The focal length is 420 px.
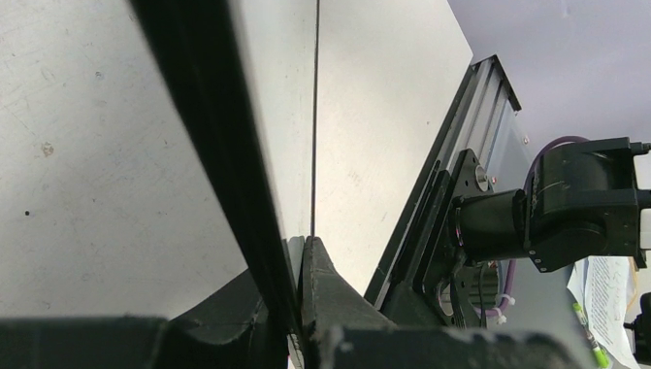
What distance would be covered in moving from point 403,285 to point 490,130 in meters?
0.29

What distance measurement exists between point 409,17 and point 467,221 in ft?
0.71

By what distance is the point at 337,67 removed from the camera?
1.075ft

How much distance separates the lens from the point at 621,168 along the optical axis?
12.11 inches

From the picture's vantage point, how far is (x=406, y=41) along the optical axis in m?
0.42

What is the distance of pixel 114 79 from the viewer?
0.644 ft

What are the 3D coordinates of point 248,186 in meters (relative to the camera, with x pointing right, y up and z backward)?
(-0.010, 0.000, -0.056)

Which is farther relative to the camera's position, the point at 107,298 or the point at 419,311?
the point at 419,311

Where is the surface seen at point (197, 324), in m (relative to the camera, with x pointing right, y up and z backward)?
(-0.022, -0.024, -0.071)

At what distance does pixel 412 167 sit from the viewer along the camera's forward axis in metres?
0.38

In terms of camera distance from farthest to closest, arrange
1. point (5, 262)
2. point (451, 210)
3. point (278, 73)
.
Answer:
point (451, 210)
point (278, 73)
point (5, 262)

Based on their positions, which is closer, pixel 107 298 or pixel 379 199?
pixel 107 298

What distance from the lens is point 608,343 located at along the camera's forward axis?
702mm

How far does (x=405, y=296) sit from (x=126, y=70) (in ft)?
0.81

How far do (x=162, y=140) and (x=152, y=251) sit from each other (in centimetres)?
5.5

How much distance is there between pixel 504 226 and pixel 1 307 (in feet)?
1.13

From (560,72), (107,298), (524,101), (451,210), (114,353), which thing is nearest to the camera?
(114,353)

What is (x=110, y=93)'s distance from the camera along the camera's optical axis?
193mm

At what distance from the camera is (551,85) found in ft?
1.93

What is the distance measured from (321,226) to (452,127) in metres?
0.25

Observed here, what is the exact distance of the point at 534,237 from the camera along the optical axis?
0.33m

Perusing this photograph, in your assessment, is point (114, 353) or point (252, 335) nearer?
point (114, 353)

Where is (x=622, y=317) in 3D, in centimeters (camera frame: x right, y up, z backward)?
(54.9, -24.5, -77.9)
